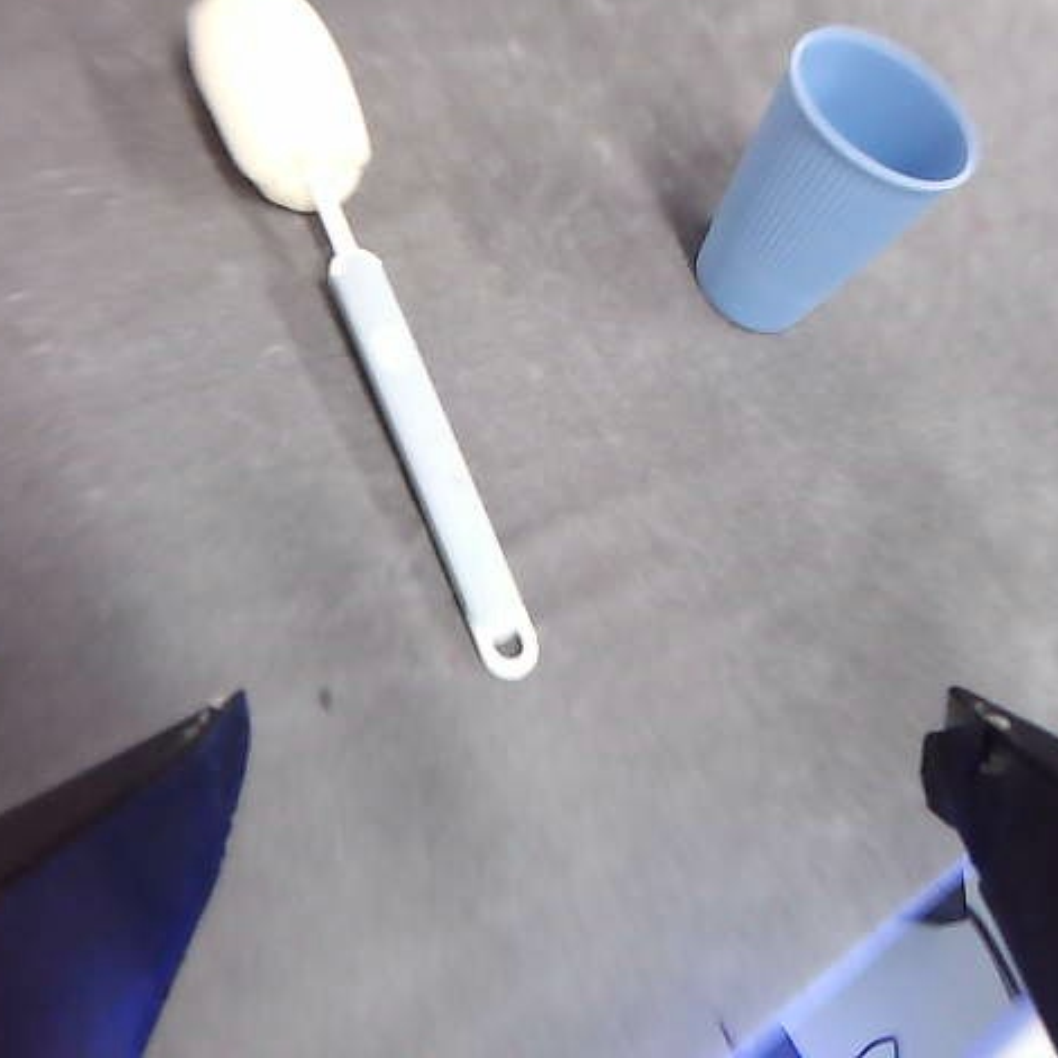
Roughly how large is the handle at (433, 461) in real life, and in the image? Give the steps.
Physical size ≈ 17.0 cm
Opposite edges: (349, 252), (521, 677)
Size in the image = √((521 - 349)² + (677 - 252)²) = 458 px
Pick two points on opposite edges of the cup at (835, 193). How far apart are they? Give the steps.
Physical size ≈ 7.1 cm
Opposite edges: (747, 150), (906, 228)
Size in the image = √((906 - 747)² + (228 - 150)²) = 177 px
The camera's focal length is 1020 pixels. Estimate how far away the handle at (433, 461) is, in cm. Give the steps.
Depth = focal length × physical size / size in the image = 1020 × 17.0 / 458 = 37.9 cm
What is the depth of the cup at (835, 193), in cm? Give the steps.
Depth = focal length × physical size / size in the image = 1020 × 7.1 / 177 = 40.9 cm
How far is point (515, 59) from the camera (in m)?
0.502
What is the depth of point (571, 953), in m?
0.309
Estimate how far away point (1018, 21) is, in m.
0.723
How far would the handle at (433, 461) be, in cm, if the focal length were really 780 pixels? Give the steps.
Depth = focal length × physical size / size in the image = 780 × 17.0 / 458 = 29.0 cm
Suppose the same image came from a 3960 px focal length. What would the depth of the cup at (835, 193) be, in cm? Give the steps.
Depth = focal length × physical size / size in the image = 3960 × 7.1 / 177 = 158.8 cm
